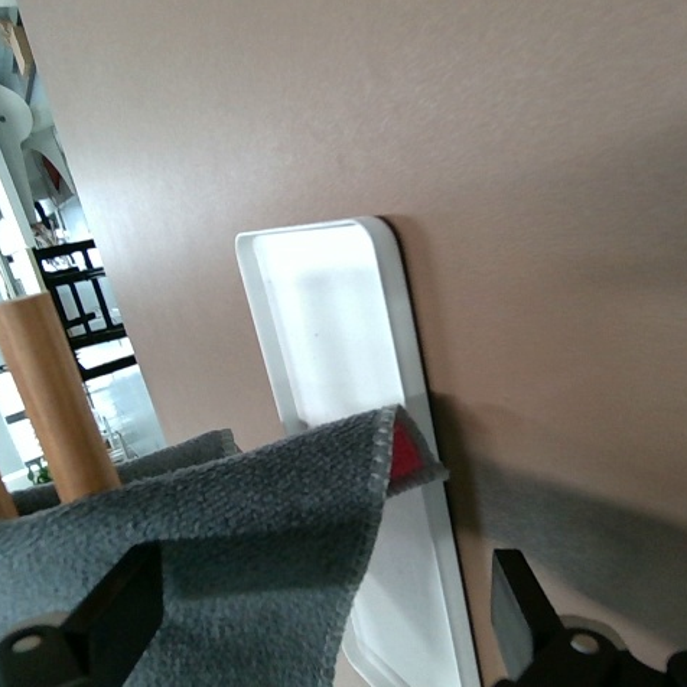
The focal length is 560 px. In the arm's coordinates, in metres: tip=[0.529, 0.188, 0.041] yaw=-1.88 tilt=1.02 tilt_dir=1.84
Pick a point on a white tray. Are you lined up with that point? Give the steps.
White tray: at (325, 286)
Spot straight below the gripper: (328, 558)
Error right in the image: about -0.063 m
Error up in the image: about 0.050 m
Image right, in the arm's axes = (cos(yaw), sin(yaw)) = (cos(-1.88), sin(-1.88)) = (-0.304, -0.953)
Image up, in the arm's axes = (-sin(yaw), cos(yaw)) = (0.953, -0.304)
Move = error right * image right + error up * image up = -0.063 * (-0.304, -0.953) + 0.050 * (0.953, -0.304) = (0.067, 0.045) m
Goal = tip + move = (0.529, 0.188) + (0.067, 0.045) = (0.596, 0.233) m
Distance to move = sqrt(0.067^2 + 0.045^2) = 0.081 m
Lined up (within 0.02 m)? 0.081 >= 0.02, so no
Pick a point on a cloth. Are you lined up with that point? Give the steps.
Cloth: at (264, 531)
Spot straight below the gripper: (328, 558)
Error right in the image: about 0.001 m
Error up in the image: about 0.028 m
Image right, in the arm's axes = (cos(yaw), sin(yaw)) = (cos(-1.88), sin(-1.88)) = (-0.304, -0.953)
Image up, in the arm's axes = (-sin(yaw), cos(yaw)) = (0.953, -0.304)
Move = error right * image right + error up * image up = 0.001 * (-0.304, -0.953) + 0.028 * (0.953, -0.304) = (0.026, -0.009) m
Goal = tip + move = (0.529, 0.188) + (0.026, -0.009) = (0.555, 0.179) m
Distance to move = sqrt(0.026^2 + (-0.009)^2) = 0.028 m
Lined up (within 0.02 m)? 0.028 >= 0.02, so no
